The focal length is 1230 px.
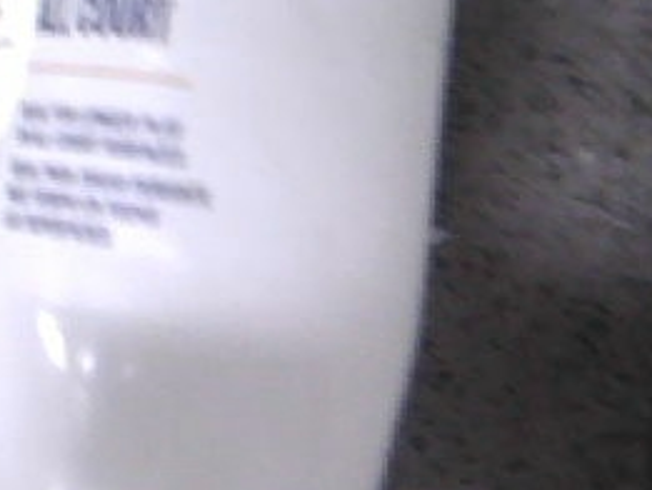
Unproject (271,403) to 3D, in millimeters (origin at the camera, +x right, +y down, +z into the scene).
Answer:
(-8, 21, 170)

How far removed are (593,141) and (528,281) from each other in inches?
1.12

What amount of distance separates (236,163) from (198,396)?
3.1 centimetres

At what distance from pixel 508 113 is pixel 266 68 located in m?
0.079

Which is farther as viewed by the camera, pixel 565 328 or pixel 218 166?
pixel 565 328

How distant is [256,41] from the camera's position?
0.542 feet

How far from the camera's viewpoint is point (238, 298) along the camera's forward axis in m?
0.166

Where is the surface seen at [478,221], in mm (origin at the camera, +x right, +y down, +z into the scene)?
(28, -5, 232)

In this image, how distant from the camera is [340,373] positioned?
0.175m

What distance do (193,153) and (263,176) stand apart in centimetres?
1.0

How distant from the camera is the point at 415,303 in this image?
0.622ft

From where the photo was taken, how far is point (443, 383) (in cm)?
23.1

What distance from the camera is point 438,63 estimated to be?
18.8 cm

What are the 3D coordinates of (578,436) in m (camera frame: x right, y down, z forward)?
(0.045, 0.034, 0.229)

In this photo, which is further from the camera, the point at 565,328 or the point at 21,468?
the point at 565,328

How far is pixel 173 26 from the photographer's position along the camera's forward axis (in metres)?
0.164

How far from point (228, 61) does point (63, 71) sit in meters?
0.023

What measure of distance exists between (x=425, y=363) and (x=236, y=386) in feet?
0.232

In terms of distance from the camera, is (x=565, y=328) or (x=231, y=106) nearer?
(x=231, y=106)

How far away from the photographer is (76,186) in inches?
6.47

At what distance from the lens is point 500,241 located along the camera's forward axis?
0.232m
